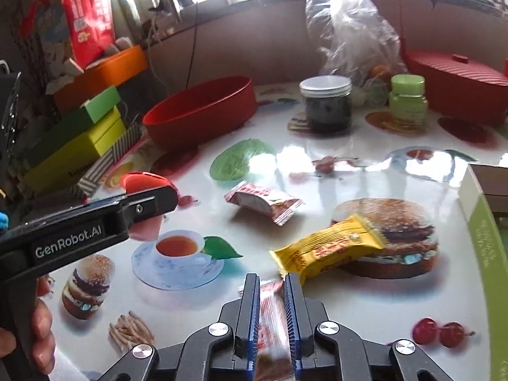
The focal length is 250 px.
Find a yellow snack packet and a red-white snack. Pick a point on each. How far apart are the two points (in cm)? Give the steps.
Yellow snack packet: pixel (351, 239), depth ≈ 16.7 cm
Red-white snack: pixel (275, 204), depth ≈ 21.2 cm
Difference in the image plane ≈ 5.9 cm
Depth difference = 21.2 - 16.7 = 4.5 cm
Total distance = √(difference in the image plane² + depth difference²) = √(5.9² + 4.5²) = 7.4 cm
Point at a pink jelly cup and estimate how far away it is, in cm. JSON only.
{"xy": [145, 231], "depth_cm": 15.0}
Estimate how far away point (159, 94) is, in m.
0.59
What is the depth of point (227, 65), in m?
0.53
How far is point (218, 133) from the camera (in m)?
0.37
